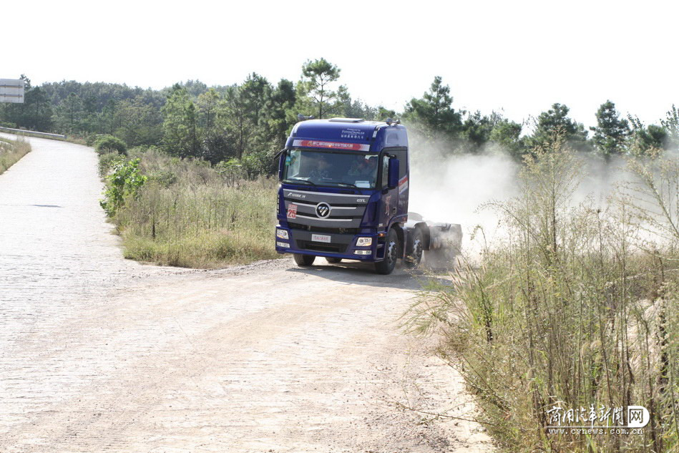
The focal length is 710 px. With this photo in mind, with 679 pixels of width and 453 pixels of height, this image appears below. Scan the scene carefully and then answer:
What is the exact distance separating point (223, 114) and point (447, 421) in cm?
5908

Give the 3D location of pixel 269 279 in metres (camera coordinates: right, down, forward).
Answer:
(-1.41, 1.06, 14.28)

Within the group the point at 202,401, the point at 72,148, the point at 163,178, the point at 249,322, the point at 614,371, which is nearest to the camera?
the point at 614,371

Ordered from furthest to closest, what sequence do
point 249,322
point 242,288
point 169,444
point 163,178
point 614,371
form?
1. point 163,178
2. point 242,288
3. point 249,322
4. point 169,444
5. point 614,371

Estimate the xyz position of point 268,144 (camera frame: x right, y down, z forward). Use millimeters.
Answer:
(-5384, -6254, 54031)

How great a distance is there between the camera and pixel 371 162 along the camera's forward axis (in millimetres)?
14969

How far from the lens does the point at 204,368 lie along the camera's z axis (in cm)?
755

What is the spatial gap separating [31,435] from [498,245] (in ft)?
17.9

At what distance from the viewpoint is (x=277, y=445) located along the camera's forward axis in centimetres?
549

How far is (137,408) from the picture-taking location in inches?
245

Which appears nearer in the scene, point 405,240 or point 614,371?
point 614,371

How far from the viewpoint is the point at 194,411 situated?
20.4ft

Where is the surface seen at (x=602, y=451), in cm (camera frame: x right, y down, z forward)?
(156, 133, 421)

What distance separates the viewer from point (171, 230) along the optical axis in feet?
60.6

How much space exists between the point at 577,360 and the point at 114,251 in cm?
1428

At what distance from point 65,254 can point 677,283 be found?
1431cm

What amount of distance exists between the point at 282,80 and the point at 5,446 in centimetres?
5400

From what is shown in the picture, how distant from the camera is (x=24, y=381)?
696 cm

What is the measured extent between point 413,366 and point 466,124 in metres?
40.7

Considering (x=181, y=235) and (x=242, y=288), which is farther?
(x=181, y=235)

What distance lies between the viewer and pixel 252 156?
48469 mm

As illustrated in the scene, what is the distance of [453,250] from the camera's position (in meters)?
17.5

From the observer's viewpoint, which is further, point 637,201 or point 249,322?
point 249,322
